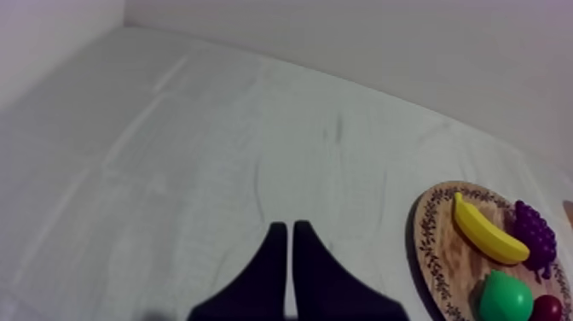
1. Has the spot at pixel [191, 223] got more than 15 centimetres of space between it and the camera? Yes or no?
yes
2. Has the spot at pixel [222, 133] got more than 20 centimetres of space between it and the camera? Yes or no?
yes
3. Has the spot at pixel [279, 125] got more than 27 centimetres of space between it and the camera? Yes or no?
yes
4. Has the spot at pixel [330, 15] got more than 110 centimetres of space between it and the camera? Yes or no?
no
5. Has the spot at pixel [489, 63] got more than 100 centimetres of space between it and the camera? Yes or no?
no
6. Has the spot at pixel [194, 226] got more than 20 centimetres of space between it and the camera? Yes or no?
yes
